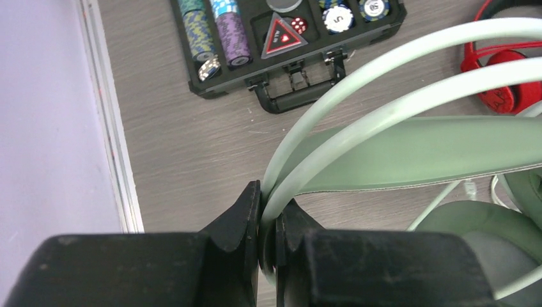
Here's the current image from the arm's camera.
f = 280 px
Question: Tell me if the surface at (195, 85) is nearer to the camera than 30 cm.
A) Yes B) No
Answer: B) No

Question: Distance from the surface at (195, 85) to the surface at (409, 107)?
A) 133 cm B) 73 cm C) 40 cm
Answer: C) 40 cm

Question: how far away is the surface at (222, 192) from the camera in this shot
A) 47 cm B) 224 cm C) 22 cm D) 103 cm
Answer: A) 47 cm

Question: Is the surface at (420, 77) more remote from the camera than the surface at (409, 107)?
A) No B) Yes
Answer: B) Yes

